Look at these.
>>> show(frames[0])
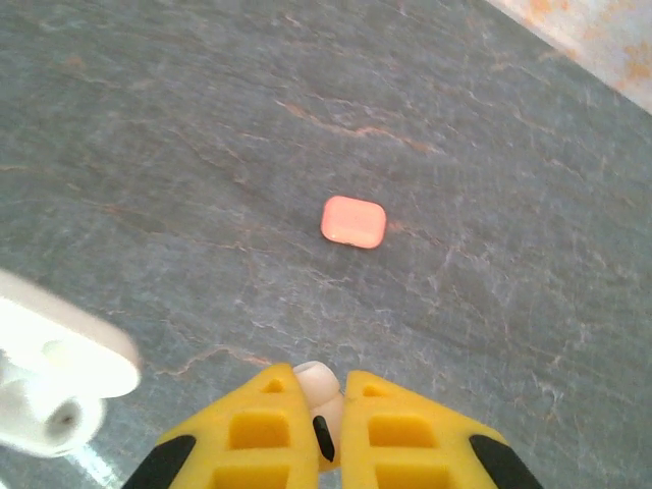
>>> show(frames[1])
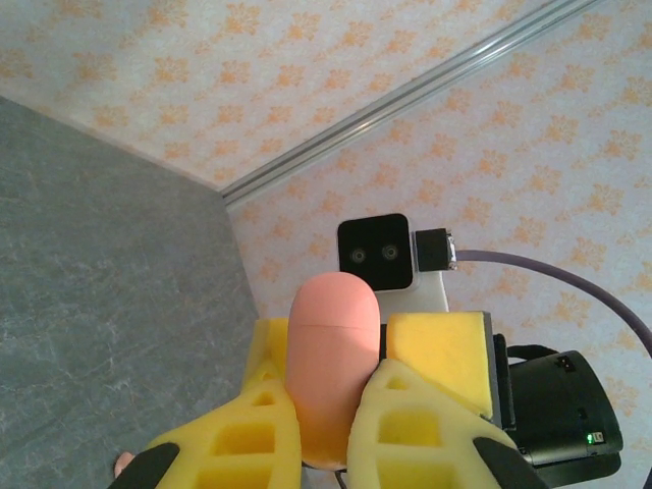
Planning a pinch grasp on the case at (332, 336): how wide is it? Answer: That'd be about 1.8 cm.
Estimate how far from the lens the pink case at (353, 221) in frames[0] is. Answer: It's roughly 37.2 cm from the lens.
